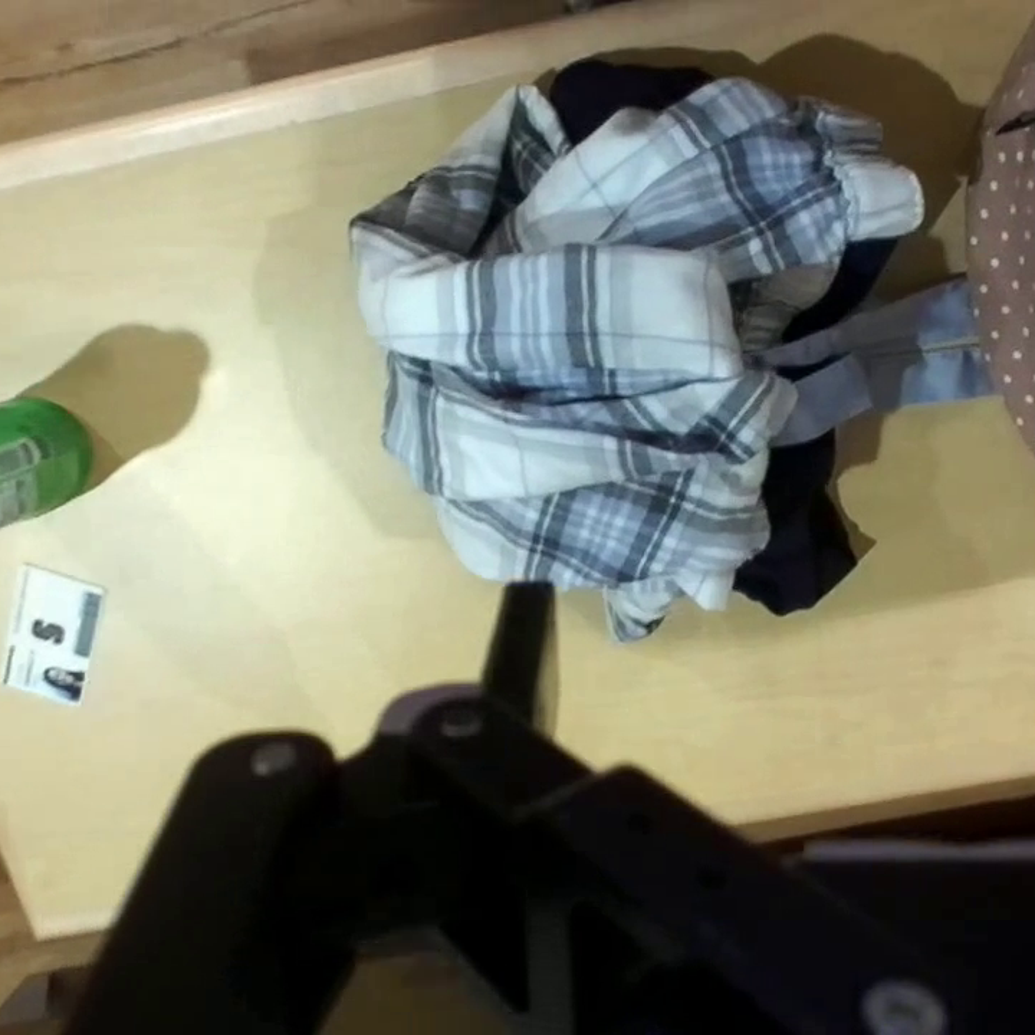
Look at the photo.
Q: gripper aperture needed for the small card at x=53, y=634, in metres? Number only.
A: 0.052
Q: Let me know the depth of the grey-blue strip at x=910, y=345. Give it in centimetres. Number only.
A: 59.7
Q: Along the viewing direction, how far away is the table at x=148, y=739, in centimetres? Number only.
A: 68.4
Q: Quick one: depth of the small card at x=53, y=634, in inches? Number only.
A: 26.2
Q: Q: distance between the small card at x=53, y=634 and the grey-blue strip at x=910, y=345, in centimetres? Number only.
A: 55.4
